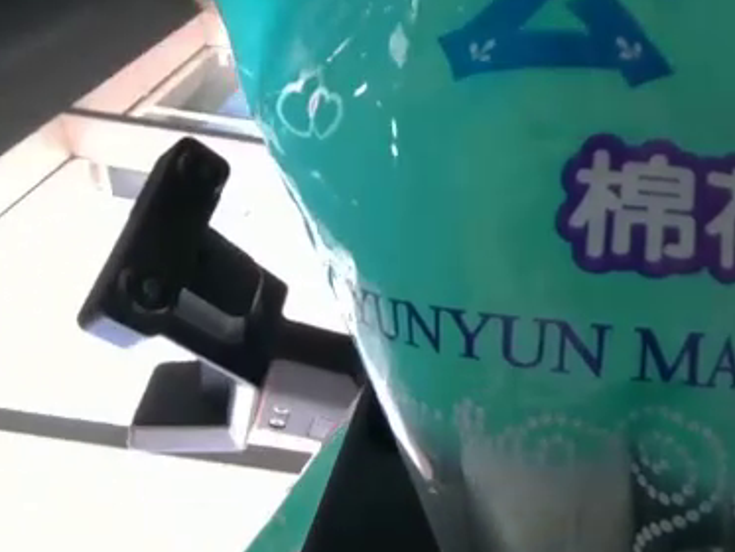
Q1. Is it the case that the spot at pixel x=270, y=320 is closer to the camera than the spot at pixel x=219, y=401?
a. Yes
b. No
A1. a

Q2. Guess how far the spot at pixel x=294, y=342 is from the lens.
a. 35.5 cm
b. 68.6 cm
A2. a

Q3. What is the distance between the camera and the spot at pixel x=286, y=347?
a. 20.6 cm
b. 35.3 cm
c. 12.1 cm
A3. b

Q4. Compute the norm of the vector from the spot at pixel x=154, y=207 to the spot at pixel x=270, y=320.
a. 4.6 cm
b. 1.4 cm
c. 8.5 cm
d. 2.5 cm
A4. c

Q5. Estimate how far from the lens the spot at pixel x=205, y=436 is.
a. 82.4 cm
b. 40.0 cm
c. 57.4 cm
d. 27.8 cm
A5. b

